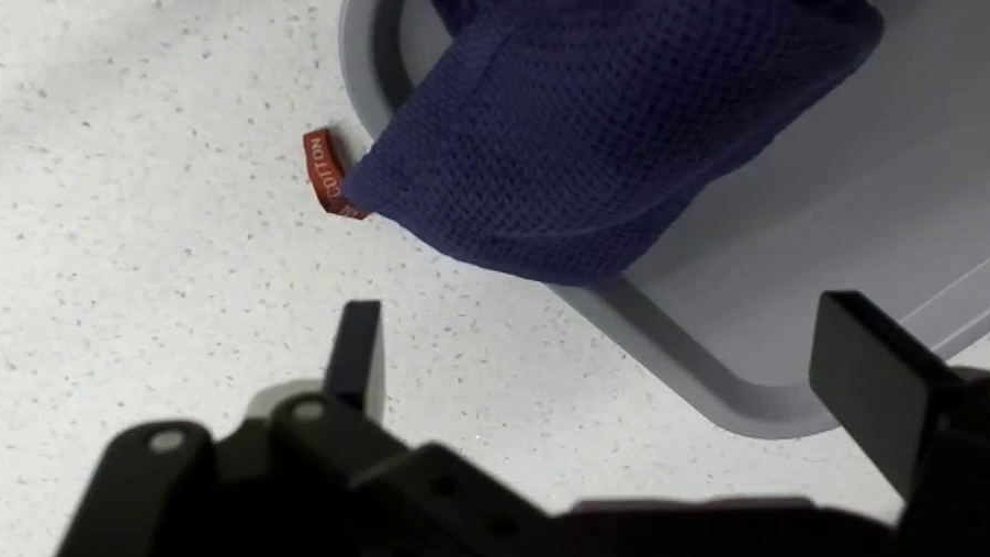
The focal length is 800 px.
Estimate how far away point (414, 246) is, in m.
0.322
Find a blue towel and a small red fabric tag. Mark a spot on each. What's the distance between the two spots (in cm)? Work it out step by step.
Blue towel: at (604, 121), depth ≈ 22.4 cm
Small red fabric tag: at (322, 162), depth ≈ 28.9 cm
Difference in the image plane ≈ 8.9 cm
Depth difference = 28.9 - 22.4 = 6.5 cm
Distance = √(difference in the image plane² + depth difference²) = √(8.9² + 6.5²) = 11.0 cm
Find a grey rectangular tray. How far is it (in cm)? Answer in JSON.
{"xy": [946, 189], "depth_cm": 32.8}
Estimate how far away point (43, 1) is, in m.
0.262
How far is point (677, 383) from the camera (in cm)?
35.0
